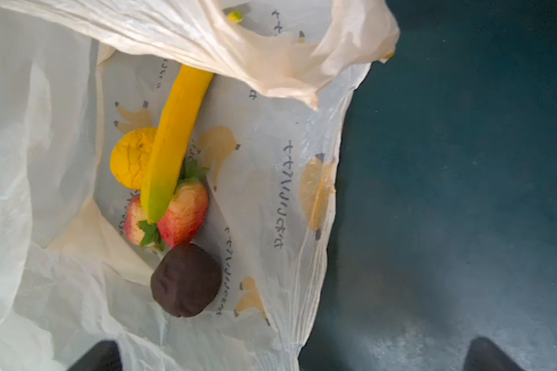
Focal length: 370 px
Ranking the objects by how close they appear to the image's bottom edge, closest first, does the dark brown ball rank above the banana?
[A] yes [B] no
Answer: A
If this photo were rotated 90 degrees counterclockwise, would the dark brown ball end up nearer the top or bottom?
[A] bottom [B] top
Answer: A
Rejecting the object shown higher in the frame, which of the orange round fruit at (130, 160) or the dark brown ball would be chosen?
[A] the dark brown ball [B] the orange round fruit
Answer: A
